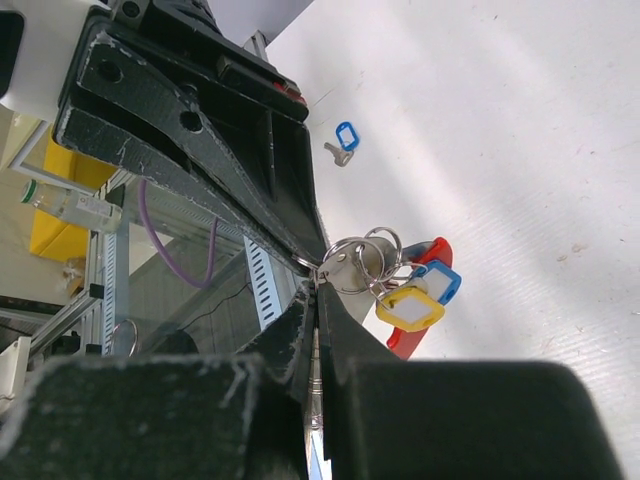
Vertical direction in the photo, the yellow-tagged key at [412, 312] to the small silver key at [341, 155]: up.
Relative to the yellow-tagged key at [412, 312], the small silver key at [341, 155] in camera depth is farther.
